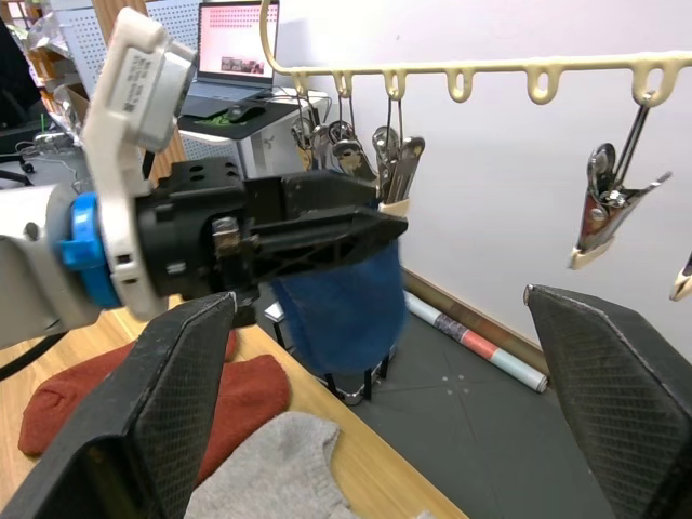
Q1. what is distance of the spot at pixel (287, 183) to the camera
[A] 203 millimetres
[B] 102 millimetres
A1. A

Q2. How far from the camera would you say the spot at pixel (251, 396) is?
[A] 182 millimetres
[B] 353 millimetres
A2. B

Q3. Could you check which is nearer to the camera, the spot at pixel (83, 323) or the spot at pixel (157, 29)?
[A] the spot at pixel (157, 29)
[B] the spot at pixel (83, 323)
A3. A

